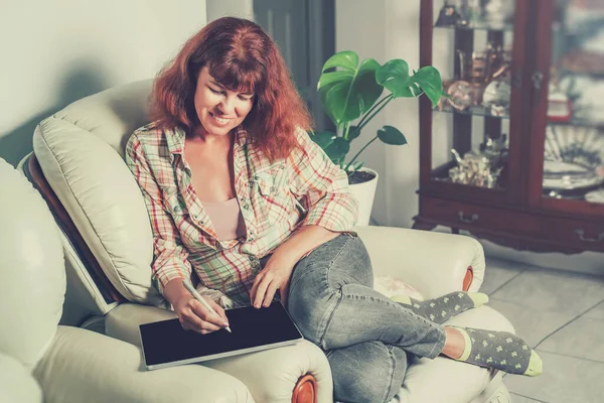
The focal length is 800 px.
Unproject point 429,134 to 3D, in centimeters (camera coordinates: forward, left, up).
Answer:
(320, -51, 27)

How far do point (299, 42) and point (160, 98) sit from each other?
82.0 inches

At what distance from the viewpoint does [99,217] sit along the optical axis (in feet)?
5.37

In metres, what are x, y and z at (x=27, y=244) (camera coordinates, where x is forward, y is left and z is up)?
(1.45, 0.50, -0.08)

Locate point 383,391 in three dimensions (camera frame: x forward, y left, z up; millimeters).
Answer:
(1585, -160, -376)

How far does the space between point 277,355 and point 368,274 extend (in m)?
0.48

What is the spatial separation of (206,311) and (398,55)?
2.04 meters

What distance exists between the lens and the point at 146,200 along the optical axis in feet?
5.89

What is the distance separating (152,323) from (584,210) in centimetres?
189

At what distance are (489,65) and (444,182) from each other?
0.49 meters

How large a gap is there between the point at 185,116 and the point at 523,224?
66.9 inches

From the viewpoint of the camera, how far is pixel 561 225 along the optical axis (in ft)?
9.80

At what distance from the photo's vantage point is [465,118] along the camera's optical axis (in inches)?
124

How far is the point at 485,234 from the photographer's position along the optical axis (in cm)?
315

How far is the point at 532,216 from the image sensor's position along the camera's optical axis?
9.98 ft

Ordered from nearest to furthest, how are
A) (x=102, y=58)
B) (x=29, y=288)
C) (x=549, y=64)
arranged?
(x=29, y=288) < (x=102, y=58) < (x=549, y=64)

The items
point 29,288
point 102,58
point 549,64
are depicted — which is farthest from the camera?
point 549,64

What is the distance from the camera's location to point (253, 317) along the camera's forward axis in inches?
63.8

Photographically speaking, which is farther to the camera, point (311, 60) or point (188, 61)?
point (311, 60)

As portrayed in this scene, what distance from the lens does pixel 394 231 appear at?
2090mm

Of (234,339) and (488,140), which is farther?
(488,140)

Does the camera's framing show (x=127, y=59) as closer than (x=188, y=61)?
No

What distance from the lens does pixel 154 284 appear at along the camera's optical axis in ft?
5.78
